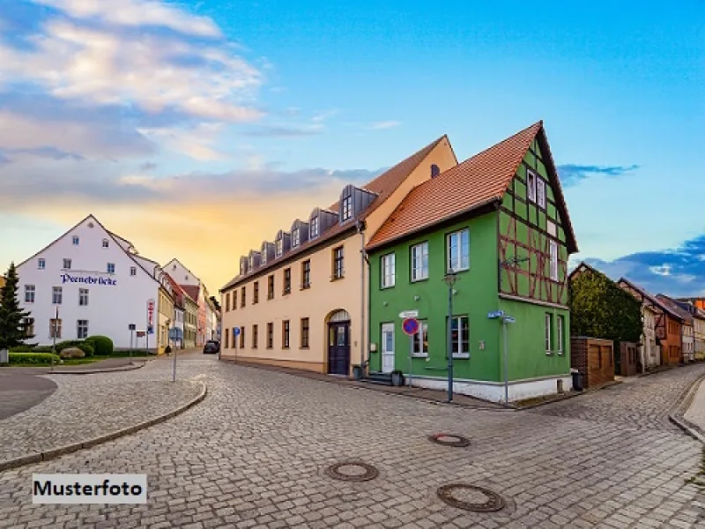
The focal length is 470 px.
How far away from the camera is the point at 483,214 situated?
53.2 ft

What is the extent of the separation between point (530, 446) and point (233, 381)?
44.3 ft

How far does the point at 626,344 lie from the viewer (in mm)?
31484

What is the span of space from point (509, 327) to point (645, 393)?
8.91 meters

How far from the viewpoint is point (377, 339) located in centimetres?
2050

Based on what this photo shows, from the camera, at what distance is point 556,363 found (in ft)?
62.4

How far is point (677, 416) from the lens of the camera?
13.2 metres

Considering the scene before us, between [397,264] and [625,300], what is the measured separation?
68.9ft

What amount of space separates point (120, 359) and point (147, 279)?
41.9 feet

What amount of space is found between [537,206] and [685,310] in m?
65.8

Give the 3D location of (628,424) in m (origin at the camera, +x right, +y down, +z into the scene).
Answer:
(6.98, 4.04, 11.81)

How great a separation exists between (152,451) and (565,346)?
57.6ft

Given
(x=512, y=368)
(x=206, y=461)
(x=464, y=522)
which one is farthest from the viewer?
(x=512, y=368)

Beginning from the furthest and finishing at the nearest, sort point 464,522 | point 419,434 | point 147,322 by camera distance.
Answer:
point 147,322 → point 419,434 → point 464,522

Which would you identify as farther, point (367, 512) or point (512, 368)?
point (512, 368)

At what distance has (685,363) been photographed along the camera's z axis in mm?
57938

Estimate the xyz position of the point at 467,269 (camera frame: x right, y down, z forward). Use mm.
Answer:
(4056, 171, 16500)

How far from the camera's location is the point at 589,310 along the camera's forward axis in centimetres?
3142

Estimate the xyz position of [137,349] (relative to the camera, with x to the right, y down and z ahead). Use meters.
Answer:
(-21.31, 8.45, 46.47)

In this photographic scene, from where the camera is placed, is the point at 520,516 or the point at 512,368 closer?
the point at 520,516

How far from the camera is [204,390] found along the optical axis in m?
15.0

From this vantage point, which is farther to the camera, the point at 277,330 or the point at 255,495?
the point at 277,330

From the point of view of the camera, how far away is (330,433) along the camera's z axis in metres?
9.28
